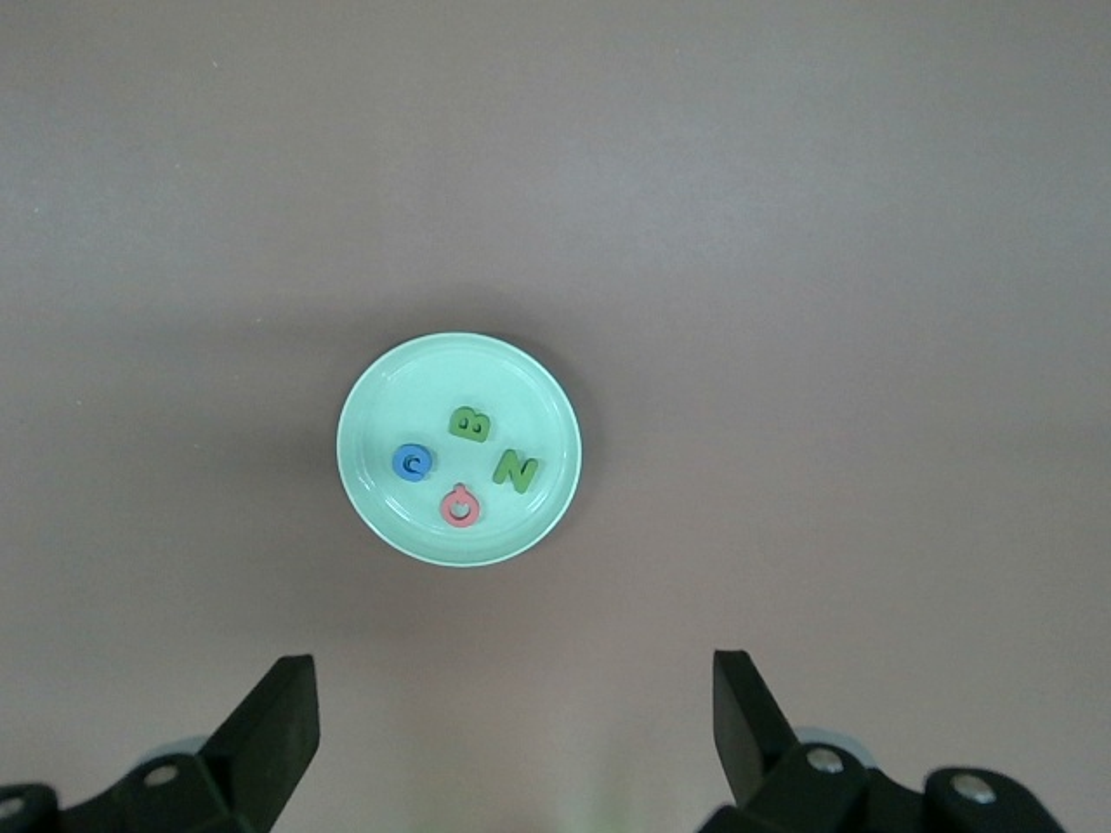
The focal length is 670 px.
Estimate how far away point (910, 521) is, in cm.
58.8
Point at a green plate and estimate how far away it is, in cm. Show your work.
Pixel: (457, 443)
Opposite edges: (337, 450), (580, 450)
Apparent size = 580 - 337 = 243 px
Real size ≈ 19.8 cm
Depth = focal length * real size / apparent size = 670 * 19.8 / 243 = 54.6 cm
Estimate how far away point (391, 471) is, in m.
0.57
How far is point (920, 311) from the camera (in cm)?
54.4
